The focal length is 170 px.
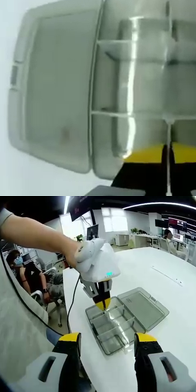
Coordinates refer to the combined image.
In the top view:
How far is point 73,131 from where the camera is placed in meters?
0.161

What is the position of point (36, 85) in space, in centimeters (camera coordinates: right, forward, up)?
(-7.6, 19.3, 1.1)

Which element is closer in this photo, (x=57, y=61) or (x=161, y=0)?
(x=161, y=0)

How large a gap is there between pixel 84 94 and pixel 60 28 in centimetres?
8.4

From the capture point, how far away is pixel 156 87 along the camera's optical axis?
6.24 inches

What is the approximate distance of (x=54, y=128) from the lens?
172 millimetres

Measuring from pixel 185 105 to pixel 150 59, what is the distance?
5.9cm

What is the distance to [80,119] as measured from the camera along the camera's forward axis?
0.524ft

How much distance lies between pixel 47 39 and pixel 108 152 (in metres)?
0.142

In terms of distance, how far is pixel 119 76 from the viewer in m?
0.172

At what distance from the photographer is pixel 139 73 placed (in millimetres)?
165

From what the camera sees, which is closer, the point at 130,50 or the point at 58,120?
the point at 130,50

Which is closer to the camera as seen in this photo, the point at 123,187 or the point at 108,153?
the point at 123,187

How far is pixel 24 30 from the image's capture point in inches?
7.50

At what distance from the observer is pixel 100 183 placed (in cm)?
17.6

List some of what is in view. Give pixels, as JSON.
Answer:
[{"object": "thin clear divider", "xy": [167, 118]}, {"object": "clear compartment box", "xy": [165, 83]}]

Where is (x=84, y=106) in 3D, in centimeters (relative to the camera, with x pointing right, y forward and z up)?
(-1.3, 16.1, -0.9)

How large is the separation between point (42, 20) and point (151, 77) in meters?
0.151
